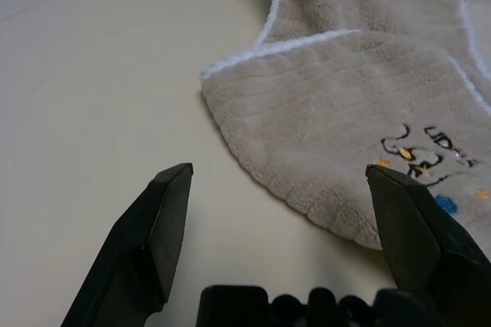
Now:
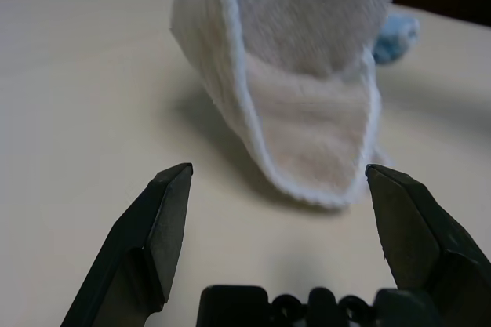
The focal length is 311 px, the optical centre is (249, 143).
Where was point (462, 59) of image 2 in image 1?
out of view
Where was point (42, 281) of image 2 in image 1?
[54, 209]
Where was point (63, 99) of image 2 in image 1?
[24, 50]
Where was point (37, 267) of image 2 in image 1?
[45, 199]
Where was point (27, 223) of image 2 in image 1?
[24, 166]
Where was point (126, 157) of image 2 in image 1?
[104, 91]
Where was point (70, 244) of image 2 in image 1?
[71, 175]
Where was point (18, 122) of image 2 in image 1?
out of view
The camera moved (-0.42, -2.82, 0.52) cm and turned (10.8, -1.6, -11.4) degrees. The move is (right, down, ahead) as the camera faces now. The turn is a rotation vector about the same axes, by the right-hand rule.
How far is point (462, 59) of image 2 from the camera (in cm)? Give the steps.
Match in image 1: out of view, so can't triangulate
Depth ≈ 50.6 cm
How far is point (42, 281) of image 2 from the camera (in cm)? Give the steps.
Match in image 1: (54, 209)
Lens distortion: small
With the camera's turn undone = (54, 209) rotated by (-10.8, 1.6, 11.4) degrees = (42, 230)
Parallax in y = 230 - 281 = -51 px
Pixels from centre = 230 - 143 = 87 px
Depth = (focal length * move down - pixels from centre * move ahead) / parallax = (311 * (-2.82) - 87 * 0.52) / (-51) = (-877.02 - 45.24) / (-51) = -922.26 / (-51) = 18.1 cm
